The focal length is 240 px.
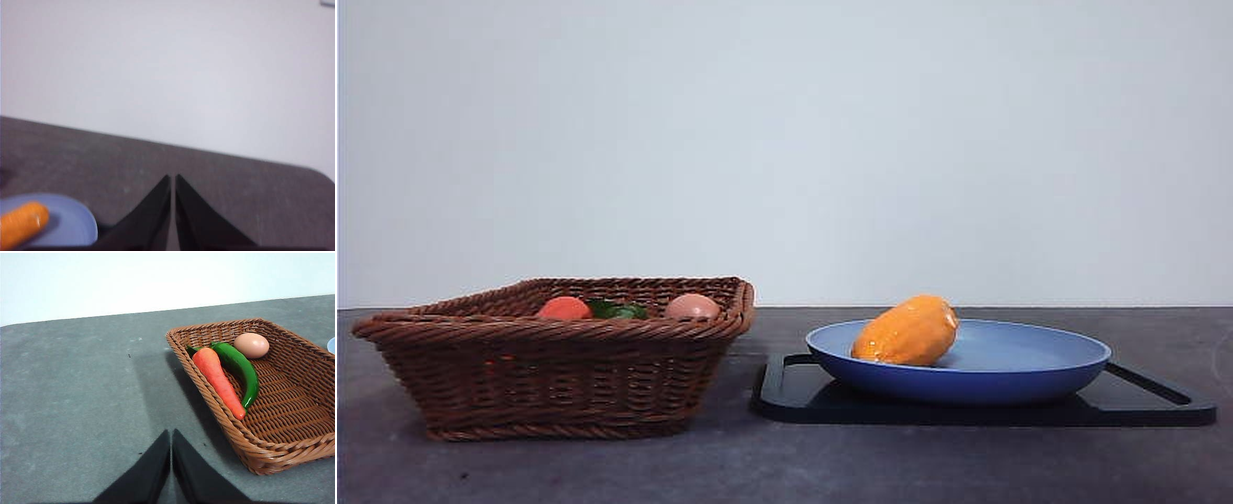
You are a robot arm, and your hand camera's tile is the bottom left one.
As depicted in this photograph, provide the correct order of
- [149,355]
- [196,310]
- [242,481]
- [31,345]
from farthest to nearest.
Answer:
[196,310]
[31,345]
[149,355]
[242,481]

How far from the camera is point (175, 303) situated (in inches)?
28.98

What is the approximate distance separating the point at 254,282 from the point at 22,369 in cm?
68.4

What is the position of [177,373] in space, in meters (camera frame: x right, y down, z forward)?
(0.010, -0.009, 0.415)

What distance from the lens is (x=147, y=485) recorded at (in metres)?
0.074

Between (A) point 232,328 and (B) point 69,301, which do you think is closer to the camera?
(A) point 232,328

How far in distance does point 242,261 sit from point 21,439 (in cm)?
71.8

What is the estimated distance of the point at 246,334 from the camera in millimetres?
421

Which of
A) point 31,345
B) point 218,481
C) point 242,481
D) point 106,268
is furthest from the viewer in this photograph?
point 106,268

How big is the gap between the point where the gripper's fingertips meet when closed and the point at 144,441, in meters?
0.171

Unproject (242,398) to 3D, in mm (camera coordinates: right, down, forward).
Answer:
(98, 27, 326)

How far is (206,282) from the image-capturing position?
724mm

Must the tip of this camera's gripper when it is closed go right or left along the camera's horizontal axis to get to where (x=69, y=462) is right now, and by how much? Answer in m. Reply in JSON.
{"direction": "left", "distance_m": 0.113}

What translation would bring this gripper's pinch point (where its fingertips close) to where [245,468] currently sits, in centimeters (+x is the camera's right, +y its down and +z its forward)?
(7.6, 6.4, 12.5)

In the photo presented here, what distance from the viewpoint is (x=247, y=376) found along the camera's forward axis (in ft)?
1.084

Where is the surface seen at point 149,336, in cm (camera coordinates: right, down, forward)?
(-5.2, -10.1, 56.4)

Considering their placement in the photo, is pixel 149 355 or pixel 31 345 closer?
pixel 149 355

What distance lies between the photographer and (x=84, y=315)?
2.291 feet

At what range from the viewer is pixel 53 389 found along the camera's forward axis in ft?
1.269

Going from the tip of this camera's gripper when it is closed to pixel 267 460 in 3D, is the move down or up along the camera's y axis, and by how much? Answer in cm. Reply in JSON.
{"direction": "down", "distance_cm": 3.4}

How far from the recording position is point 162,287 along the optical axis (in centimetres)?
70.5

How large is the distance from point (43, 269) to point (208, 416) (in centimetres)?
58.4

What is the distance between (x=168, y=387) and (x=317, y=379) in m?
0.210

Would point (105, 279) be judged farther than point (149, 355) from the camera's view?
Yes

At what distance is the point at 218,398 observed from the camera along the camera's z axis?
24.4 centimetres

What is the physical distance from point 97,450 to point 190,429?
114mm

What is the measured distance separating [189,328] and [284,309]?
41.6 cm
